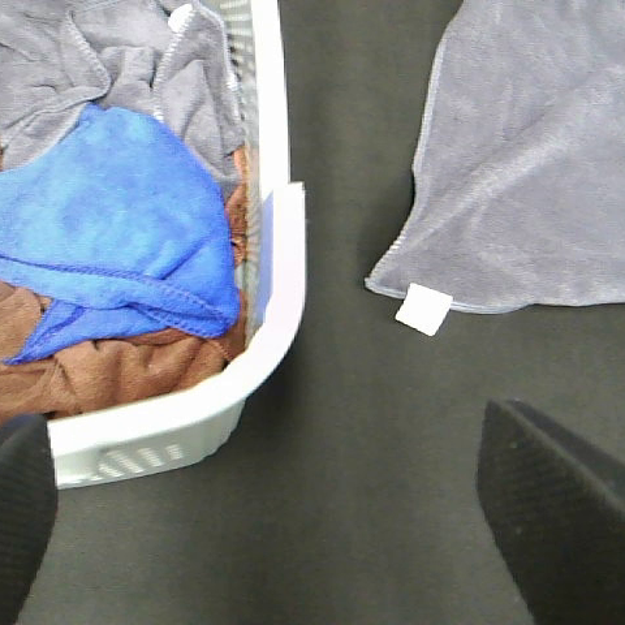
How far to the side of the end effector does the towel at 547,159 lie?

7.9 inches right

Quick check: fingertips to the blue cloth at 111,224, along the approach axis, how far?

9.0 inches

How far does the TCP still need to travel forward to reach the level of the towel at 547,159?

13.4 inches

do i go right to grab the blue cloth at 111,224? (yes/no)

no

